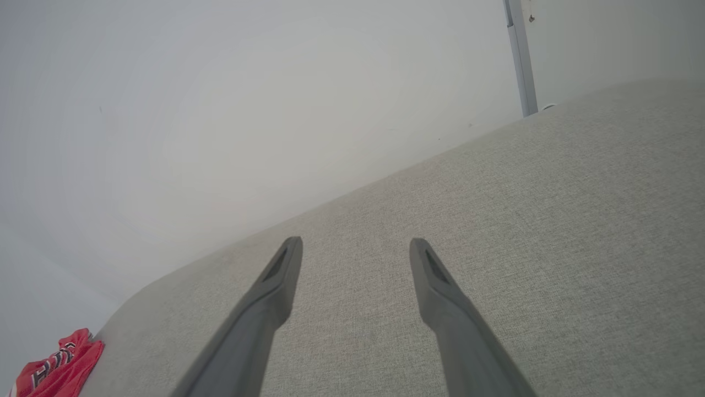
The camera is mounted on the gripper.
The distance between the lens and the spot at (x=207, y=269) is 460 mm.
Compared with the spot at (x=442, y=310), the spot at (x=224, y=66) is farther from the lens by 414 mm.
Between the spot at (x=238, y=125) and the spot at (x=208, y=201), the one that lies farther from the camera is the spot at (x=208, y=201).
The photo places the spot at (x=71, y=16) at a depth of 441 mm.
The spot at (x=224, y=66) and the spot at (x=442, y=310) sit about 557 mm from each other.
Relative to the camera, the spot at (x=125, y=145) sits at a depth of 567 mm.
